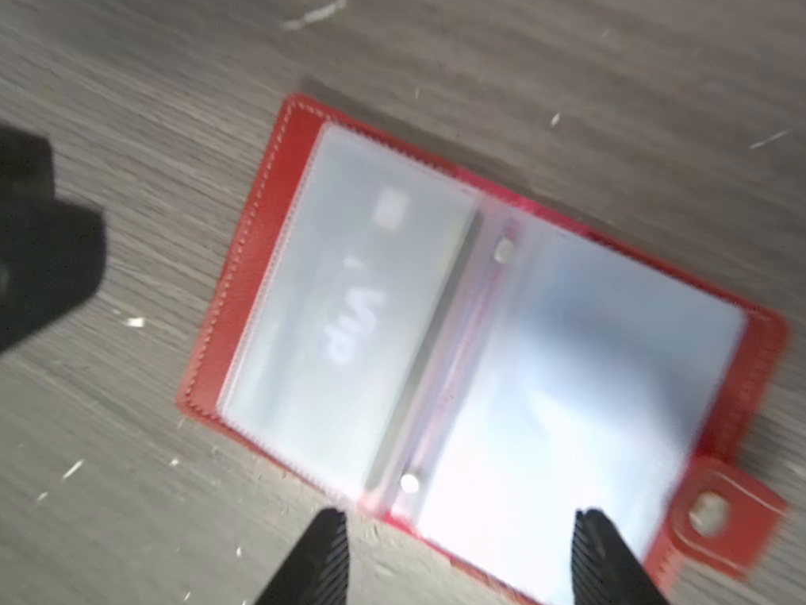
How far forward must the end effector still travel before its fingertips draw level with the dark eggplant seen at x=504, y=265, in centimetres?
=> not in frame
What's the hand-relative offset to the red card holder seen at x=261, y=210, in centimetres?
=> 6.4 to the left / 1.4 up / 9.7 forward
